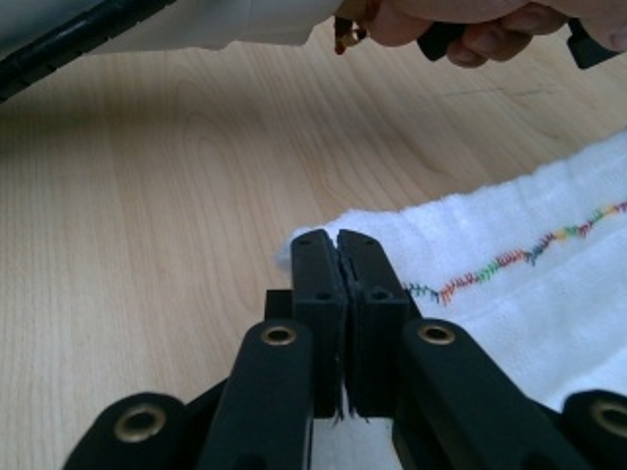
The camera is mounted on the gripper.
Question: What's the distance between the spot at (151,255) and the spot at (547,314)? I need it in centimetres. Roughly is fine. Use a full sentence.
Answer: The spot at (151,255) and the spot at (547,314) are 17 cm apart.

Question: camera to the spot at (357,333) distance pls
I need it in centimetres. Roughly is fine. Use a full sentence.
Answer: The spot at (357,333) appears at a camera distance of 8 cm.

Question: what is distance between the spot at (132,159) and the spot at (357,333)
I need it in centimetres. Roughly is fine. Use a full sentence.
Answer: The spot at (132,159) and the spot at (357,333) sit about 17 cm from each other.

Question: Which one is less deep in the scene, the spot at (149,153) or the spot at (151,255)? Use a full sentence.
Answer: Weighing the spot at (149,153) against the spot at (151,255) for camera distance, the nearer is the spot at (151,255).

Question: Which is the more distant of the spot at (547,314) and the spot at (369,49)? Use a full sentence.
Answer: Between the spot at (547,314) and the spot at (369,49), the greater distance from the camera belongs to the spot at (369,49).

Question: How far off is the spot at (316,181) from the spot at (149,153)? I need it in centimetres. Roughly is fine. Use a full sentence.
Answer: As the crow flies, the spot at (149,153) to the spot at (316,181) is 9 cm.

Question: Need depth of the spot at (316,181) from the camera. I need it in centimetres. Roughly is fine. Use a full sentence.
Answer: Along the camera's viewing axis, the spot at (316,181) is 22 cm out.

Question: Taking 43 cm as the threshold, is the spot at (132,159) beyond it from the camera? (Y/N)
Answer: N

